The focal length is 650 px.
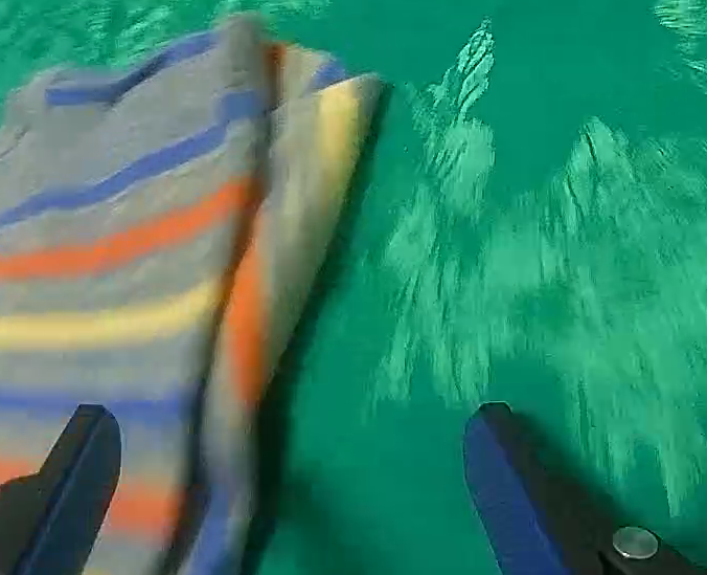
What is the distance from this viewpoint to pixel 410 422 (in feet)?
0.45

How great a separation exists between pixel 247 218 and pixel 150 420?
60 millimetres

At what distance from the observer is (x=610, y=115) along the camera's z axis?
5.36 inches

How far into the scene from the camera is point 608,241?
128mm

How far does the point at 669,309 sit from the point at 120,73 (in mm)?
207

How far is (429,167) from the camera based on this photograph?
15.9cm

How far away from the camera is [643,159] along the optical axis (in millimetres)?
129

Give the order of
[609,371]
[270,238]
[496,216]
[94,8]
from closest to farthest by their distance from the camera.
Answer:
[609,371]
[496,216]
[270,238]
[94,8]

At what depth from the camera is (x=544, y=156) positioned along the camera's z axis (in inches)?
5.63

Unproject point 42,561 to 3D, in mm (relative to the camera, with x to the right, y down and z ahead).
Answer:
(-40, 37, 72)

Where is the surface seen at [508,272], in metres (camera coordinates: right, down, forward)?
(0.034, -0.003, 0.138)

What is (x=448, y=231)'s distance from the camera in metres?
0.15

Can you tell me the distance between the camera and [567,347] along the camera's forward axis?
0.13m

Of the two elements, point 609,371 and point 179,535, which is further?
point 179,535

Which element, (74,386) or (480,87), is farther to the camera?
(74,386)

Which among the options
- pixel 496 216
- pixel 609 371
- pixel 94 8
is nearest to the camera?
pixel 609 371

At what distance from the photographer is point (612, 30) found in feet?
0.47

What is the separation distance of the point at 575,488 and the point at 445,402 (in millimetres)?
50

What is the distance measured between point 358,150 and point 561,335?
76 millimetres

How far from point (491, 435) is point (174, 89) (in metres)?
0.16

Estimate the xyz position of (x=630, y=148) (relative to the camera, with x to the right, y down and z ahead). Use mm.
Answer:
(62, -30, 132)

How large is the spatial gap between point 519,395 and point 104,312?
0.421 ft

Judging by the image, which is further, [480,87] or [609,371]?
[480,87]
